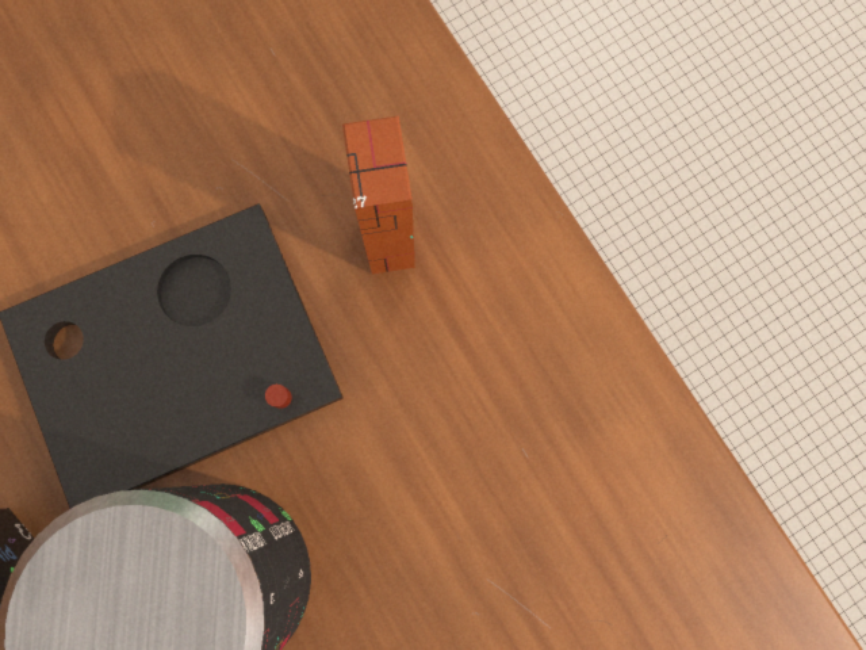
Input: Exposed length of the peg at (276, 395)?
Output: ~0.011 metres
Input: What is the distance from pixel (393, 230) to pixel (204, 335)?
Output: ~0.099 metres
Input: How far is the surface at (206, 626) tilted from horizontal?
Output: ~0°
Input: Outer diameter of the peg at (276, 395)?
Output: ~0.009 metres
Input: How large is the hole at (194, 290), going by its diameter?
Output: ~0.030 metres
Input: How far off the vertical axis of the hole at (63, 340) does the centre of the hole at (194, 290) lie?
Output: ~0.056 metres
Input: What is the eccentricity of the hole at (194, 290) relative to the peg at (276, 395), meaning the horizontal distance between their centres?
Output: ~0.058 metres
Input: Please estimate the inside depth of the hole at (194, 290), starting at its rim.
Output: ~0.005 metres
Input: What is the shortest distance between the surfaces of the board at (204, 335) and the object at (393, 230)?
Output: ~0.032 metres
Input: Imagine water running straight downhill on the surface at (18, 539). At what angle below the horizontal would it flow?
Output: ~90°
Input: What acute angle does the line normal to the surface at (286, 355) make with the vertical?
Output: ~0°
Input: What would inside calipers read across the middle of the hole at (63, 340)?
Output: ~0.016 metres
